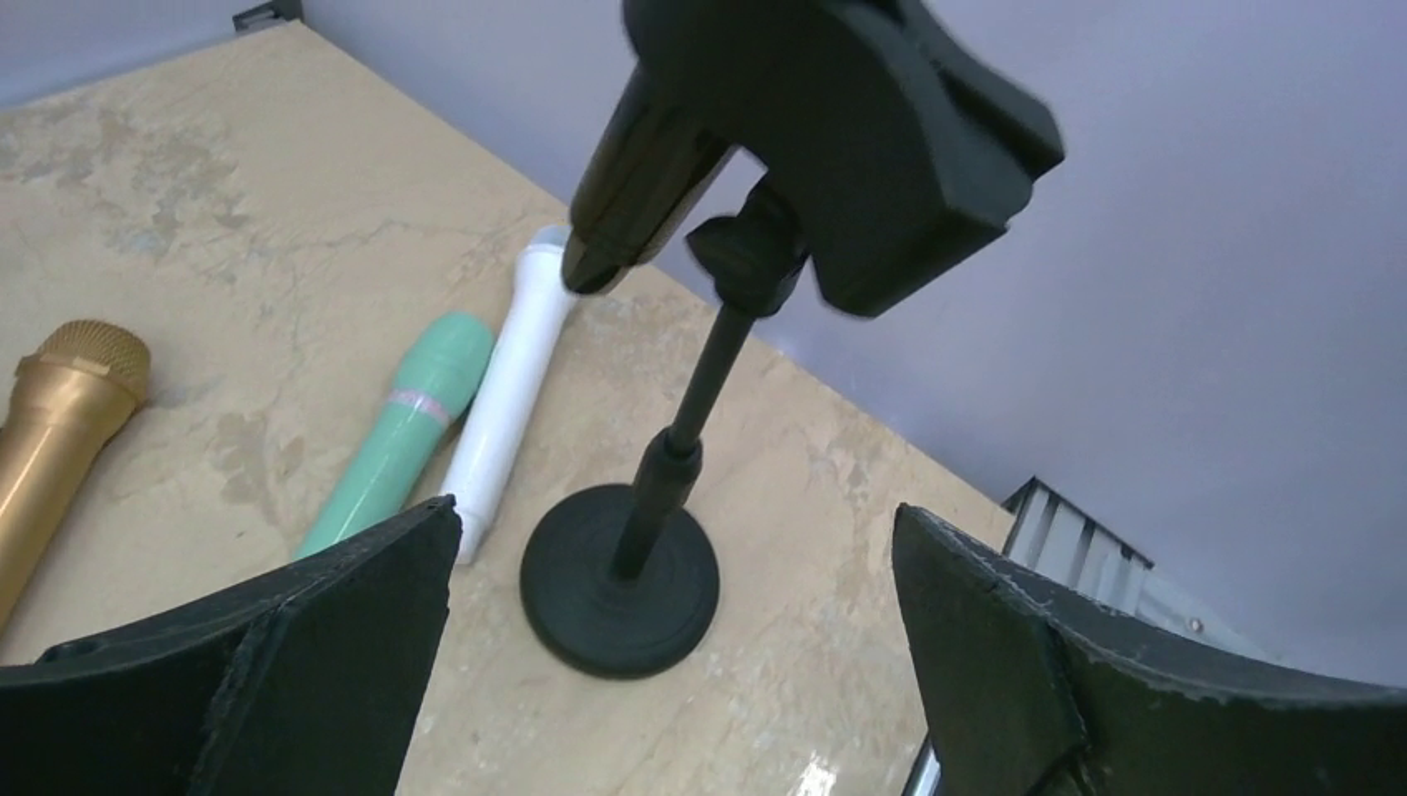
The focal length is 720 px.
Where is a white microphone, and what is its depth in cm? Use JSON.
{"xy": [500, 410], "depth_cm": 40.3}
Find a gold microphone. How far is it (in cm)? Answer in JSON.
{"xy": [80, 380], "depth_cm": 34.1}
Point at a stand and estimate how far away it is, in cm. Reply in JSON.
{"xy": [618, 579], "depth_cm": 38.0}
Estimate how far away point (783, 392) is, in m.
0.505
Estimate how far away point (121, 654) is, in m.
0.070
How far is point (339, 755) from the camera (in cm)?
9.9
